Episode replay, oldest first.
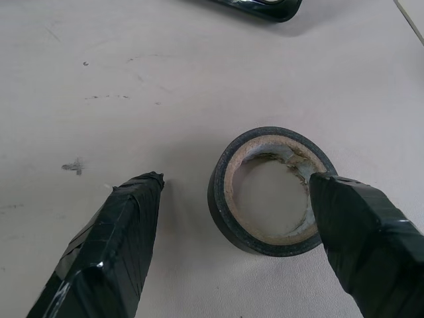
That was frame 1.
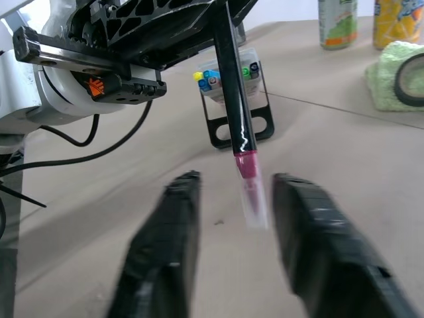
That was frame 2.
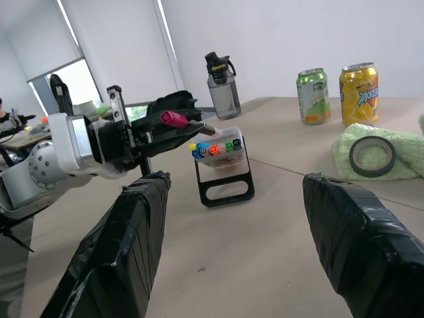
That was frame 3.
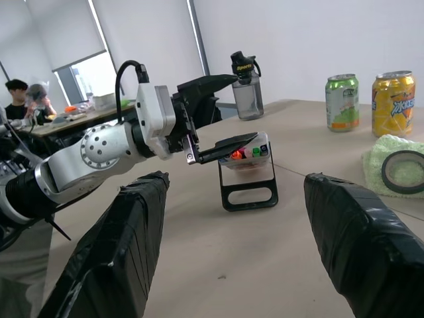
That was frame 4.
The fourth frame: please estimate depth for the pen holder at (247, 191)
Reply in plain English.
377 millimetres, roughly.
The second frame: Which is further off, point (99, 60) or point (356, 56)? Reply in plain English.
Point (356, 56), by depth.
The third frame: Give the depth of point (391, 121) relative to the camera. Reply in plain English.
431 millimetres, roughly.
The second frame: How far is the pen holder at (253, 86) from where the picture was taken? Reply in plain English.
Somewhere near 294 millimetres.
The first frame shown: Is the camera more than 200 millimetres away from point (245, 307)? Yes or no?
no
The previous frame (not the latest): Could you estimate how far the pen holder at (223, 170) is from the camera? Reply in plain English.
400 millimetres.
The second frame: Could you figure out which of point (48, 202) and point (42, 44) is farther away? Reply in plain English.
Point (48, 202), it's more distant.
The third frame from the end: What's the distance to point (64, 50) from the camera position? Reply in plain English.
Somewhere near 114 millimetres.
